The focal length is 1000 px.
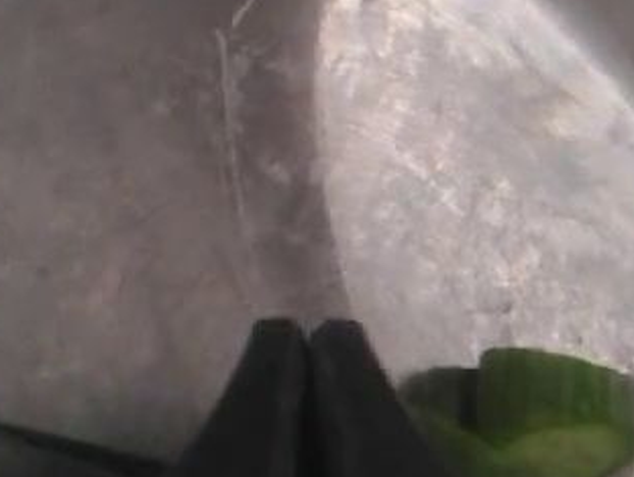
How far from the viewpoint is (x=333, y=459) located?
0.089 meters

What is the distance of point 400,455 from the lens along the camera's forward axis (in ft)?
0.289

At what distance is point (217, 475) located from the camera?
85 millimetres

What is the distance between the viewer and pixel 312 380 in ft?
0.332

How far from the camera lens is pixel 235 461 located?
0.286ft
